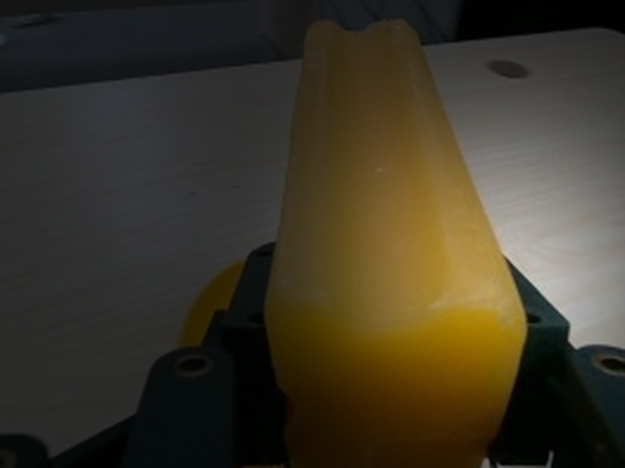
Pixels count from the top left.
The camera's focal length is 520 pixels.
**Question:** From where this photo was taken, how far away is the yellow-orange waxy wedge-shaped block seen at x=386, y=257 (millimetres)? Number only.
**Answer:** 70

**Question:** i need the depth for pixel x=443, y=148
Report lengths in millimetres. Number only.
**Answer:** 90

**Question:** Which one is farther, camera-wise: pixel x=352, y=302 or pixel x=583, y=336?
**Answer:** pixel x=583, y=336

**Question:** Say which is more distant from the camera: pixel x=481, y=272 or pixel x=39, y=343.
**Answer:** pixel x=39, y=343

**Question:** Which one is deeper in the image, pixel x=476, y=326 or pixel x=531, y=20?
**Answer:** pixel x=531, y=20

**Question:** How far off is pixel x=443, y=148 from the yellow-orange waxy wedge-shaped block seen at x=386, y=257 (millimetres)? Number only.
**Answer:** 30

